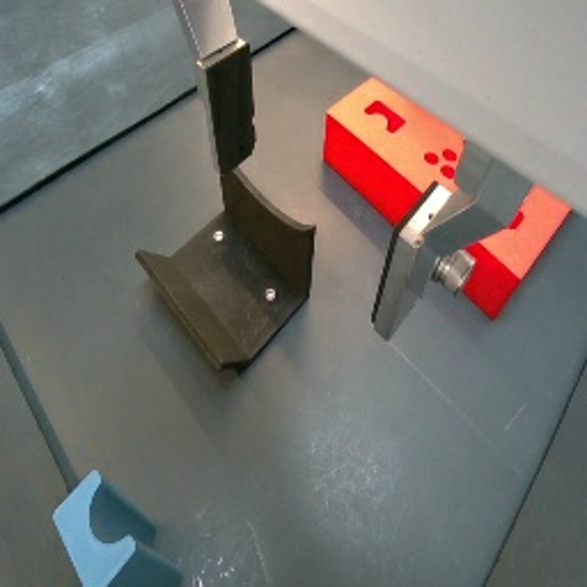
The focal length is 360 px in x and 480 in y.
[request] Where in the image do you see any fixture, and how far from the camera (in millimeters)? (Use "none" if it's out of view.)
[reply] (232,287), 339 mm
